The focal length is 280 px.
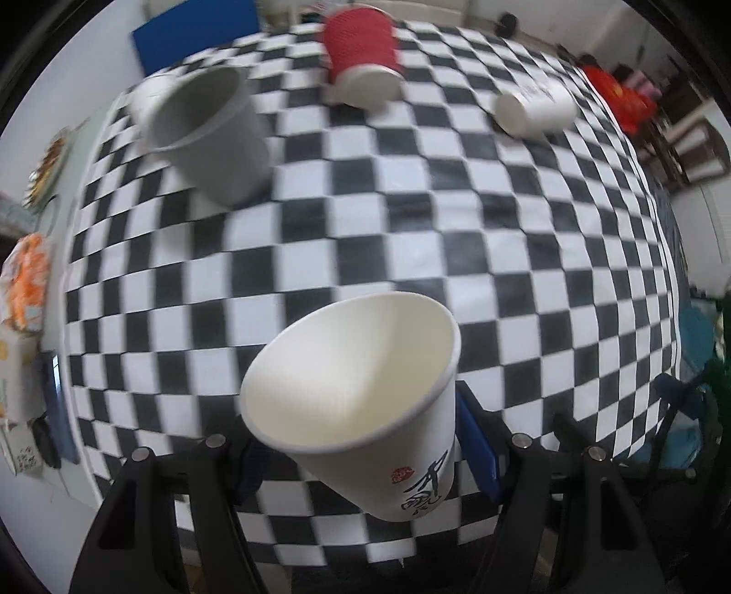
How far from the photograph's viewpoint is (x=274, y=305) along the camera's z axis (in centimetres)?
21.6

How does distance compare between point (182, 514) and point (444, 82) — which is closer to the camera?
point (182, 514)

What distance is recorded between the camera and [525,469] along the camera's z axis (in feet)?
0.20

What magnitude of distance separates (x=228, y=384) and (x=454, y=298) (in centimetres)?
19.9

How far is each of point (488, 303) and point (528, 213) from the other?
0.347 ft

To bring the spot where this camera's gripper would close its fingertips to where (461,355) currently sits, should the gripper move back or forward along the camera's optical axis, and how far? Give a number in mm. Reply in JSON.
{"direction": "forward", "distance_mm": 87}

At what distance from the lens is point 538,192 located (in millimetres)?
235

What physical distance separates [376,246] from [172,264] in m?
0.19

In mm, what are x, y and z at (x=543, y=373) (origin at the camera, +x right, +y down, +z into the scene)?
(162, 59, 217)

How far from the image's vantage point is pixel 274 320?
0.21m

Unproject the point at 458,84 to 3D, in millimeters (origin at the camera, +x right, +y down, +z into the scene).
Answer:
(112, -273, 248)

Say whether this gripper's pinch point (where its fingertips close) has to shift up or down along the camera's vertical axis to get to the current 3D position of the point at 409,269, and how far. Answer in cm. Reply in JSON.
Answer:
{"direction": "up", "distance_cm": 6.6}

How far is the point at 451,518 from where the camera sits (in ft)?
0.65

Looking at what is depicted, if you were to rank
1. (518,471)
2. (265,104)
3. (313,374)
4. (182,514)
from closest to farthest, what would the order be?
(518,471) → (313,374) → (182,514) → (265,104)

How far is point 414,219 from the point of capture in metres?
0.23

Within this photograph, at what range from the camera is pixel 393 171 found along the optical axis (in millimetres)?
231

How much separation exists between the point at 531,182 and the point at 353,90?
0.663 feet

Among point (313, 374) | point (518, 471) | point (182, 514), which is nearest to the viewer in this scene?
point (518, 471)

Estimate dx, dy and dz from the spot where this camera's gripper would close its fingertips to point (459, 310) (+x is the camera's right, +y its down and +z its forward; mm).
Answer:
(75, -34, 90)

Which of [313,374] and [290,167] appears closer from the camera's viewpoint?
[313,374]

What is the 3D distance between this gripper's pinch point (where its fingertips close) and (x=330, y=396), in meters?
0.03

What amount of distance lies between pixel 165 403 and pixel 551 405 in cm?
36.2

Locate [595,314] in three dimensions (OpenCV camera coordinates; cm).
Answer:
(24.1, 0.5, 22.5)

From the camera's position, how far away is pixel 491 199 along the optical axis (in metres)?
0.23

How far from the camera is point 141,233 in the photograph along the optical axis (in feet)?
0.71

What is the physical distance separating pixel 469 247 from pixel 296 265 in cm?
14.5

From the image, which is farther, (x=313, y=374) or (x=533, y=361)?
(x=533, y=361)
